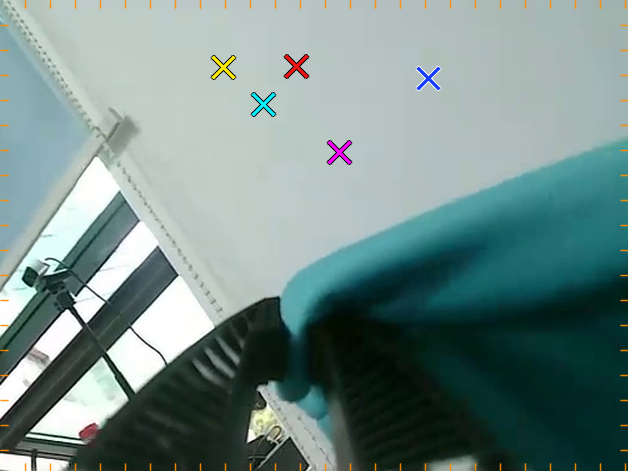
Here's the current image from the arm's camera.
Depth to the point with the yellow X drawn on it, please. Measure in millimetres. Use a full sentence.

The point with the yellow X drawn on it appears at a camera distance of 672 mm.

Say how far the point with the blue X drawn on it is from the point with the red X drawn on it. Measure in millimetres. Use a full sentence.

A string stretched from the point with the blue X drawn on it to the point with the red X drawn on it would measure 161 mm.

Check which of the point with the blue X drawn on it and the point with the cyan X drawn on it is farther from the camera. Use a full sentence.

Comparing the point with the blue X drawn on it with the point with the cyan X drawn on it, the object at greater depth is the point with the cyan X drawn on it.

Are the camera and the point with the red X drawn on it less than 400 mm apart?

No.

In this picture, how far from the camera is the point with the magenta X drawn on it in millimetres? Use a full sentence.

The camera depth at the point with the magenta X drawn on it is 616 mm.

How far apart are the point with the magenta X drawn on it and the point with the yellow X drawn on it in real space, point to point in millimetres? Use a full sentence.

Going straight from the point with the magenta X drawn on it to the point with the yellow X drawn on it covers 192 mm.

